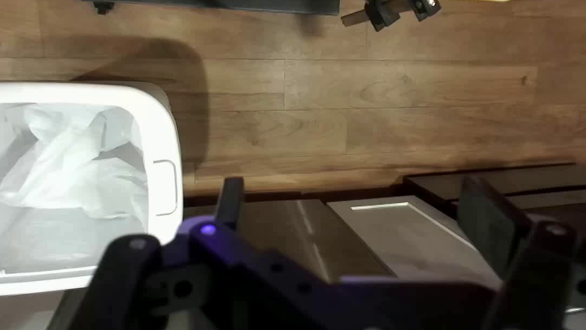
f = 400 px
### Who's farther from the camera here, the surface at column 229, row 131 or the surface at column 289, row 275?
It's the surface at column 229, row 131.

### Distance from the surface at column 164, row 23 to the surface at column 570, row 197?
Estimated: 126.8 cm.

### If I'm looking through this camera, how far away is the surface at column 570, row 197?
Looks like 120.8 cm.

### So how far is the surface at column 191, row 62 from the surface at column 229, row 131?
About 22.5 cm, straight-line.

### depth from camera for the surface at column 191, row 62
It's 109.5 cm away.

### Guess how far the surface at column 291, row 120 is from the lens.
About 121.7 cm from the camera.

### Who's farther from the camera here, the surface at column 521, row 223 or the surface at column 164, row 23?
That would be the surface at column 164, row 23.

